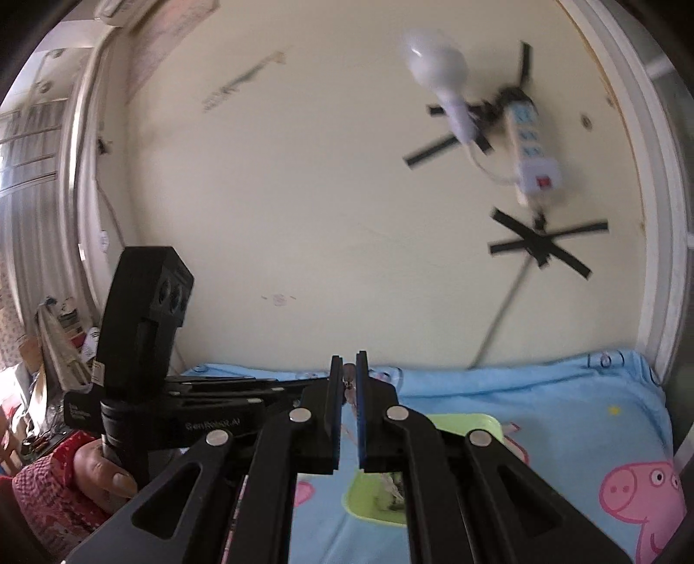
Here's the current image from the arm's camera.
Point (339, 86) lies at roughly 36.0 cm from the camera.
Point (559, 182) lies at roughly 24.8 cm from the camera.
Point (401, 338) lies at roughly 47.9 cm from the camera.
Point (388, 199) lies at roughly 40.7 cm from the camera.
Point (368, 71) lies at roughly 33.4 cm from the camera.
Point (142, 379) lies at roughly 9.8 cm from the camera.
